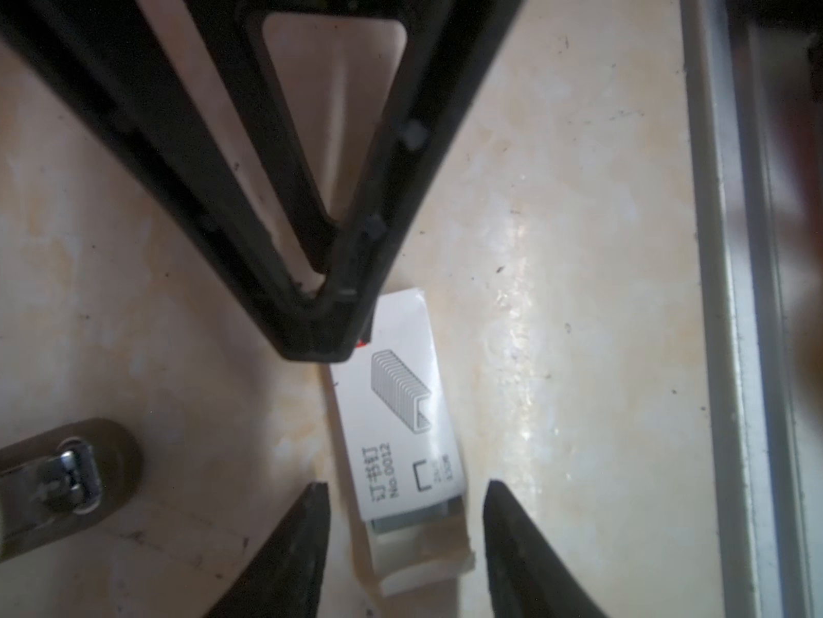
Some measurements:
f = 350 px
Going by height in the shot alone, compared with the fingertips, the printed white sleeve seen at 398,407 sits higher.
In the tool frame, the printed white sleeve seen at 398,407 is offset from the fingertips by 0 inches left, 1 inch up and 0 inches forward.
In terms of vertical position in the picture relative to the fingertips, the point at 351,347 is further up.
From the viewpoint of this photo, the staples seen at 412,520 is 4 inches away.
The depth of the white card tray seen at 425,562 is 4 inches.
